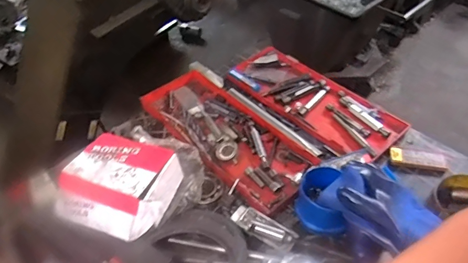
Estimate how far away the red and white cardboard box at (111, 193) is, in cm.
64.3
